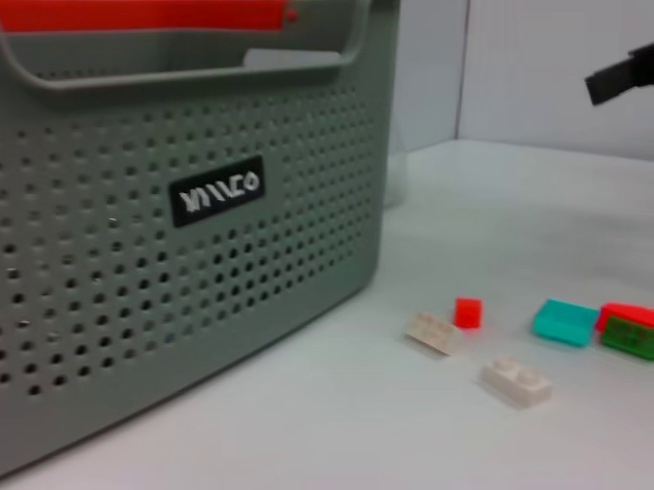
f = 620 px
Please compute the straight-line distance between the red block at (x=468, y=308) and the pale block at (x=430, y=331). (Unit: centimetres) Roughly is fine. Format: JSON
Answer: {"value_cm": 4}
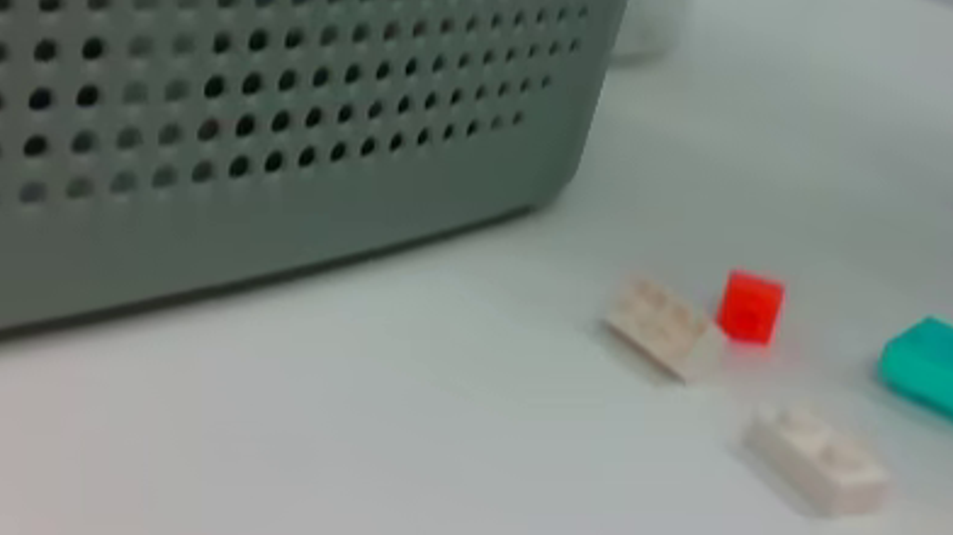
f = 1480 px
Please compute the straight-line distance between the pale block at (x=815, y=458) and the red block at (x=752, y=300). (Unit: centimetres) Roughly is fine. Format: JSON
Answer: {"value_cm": 8}
